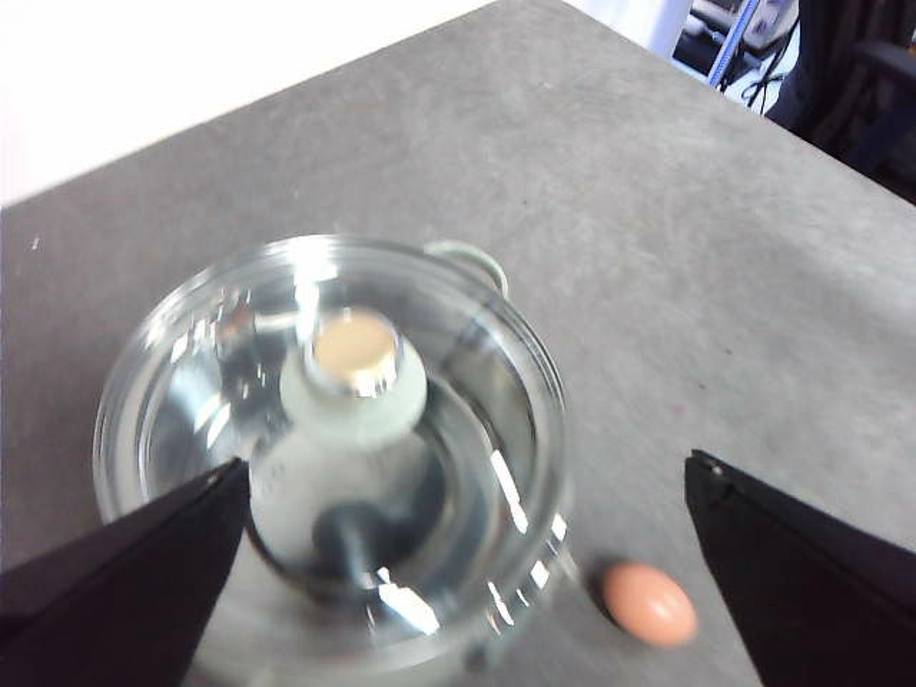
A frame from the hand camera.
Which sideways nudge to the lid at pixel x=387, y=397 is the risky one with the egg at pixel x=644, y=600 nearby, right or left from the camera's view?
right
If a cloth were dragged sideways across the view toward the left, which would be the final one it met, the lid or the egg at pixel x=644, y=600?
the lid
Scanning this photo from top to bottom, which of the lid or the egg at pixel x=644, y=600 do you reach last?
the egg
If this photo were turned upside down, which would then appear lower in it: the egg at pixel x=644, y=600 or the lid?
the lid
